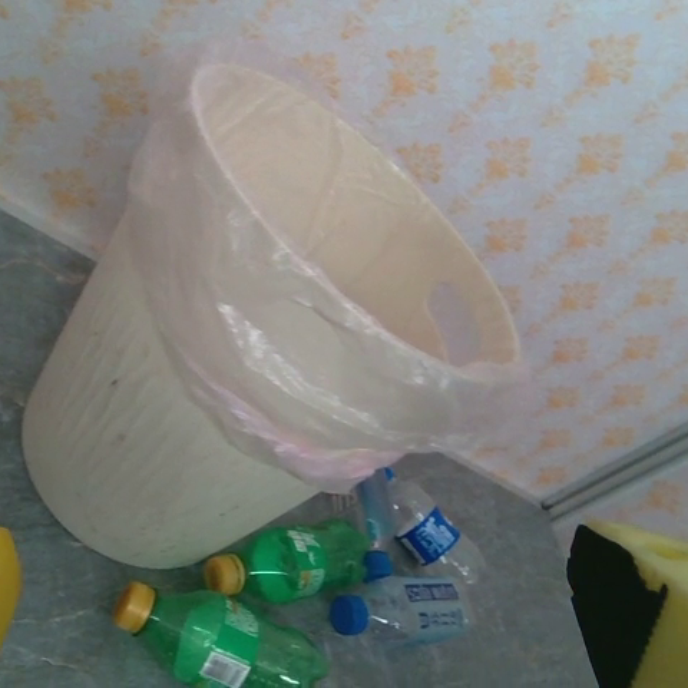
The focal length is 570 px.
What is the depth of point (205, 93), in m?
0.32
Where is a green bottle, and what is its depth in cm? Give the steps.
Position in the image: (284, 565)
Edges: (282, 528), (292, 600)
Apparent size = sqrt((292 - 282)^2 + (600 - 528)^2) = 73 px
Actual size ≈ 5.8 cm
Depth = focal length * actual size / apparent size = 570 * 5.8 / 73 = 45.3 cm
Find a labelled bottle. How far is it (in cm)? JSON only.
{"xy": [406, 612], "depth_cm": 50.4}
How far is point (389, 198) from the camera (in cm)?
46.7
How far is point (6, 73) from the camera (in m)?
0.54
